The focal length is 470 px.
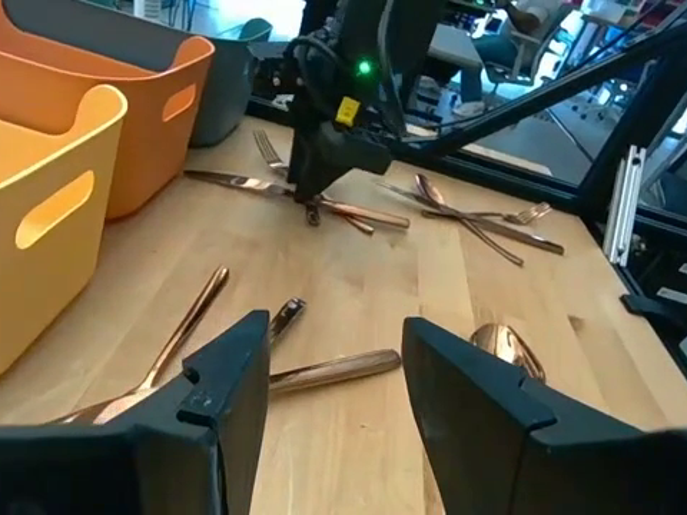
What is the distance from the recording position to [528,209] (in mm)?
599

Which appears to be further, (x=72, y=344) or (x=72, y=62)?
(x=72, y=62)

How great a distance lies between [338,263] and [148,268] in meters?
0.154

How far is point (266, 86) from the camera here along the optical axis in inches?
14.33

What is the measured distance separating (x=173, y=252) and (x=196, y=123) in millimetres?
189

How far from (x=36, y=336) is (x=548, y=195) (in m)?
0.603

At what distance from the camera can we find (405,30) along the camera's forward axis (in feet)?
1.033

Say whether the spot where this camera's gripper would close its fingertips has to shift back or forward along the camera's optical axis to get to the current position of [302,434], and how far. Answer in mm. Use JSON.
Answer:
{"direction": "forward", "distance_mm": 141}

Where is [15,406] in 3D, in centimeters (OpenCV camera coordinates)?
(-16.2, 7.4, 21.2)

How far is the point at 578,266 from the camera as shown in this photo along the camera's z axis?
0.520 metres

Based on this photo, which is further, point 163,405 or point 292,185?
point 292,185

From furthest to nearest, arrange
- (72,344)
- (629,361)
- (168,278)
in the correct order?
(629,361) → (168,278) → (72,344)

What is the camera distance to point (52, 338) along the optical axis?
250 millimetres

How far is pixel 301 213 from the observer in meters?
0.444

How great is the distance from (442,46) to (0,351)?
1259mm

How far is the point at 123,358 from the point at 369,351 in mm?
158

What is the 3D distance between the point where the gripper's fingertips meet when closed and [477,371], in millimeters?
38

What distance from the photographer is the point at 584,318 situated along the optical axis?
43.8cm

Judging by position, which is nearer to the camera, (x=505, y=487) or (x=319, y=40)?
(x=505, y=487)

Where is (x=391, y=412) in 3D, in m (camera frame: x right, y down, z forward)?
(0.028, 0.094, 0.282)

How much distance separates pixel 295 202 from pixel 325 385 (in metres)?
0.218

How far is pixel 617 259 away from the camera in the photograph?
1.811 ft

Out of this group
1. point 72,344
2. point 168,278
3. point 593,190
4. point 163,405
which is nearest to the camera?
point 163,405

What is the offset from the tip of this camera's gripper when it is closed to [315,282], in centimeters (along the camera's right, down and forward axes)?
(-2.3, -0.1, 25.3)

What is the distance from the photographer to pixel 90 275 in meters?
0.283

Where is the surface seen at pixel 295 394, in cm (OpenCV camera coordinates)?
(-2.9, 8.1, 27.1)

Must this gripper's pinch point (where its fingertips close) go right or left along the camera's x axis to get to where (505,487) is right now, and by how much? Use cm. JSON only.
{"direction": "right", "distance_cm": 2.2}
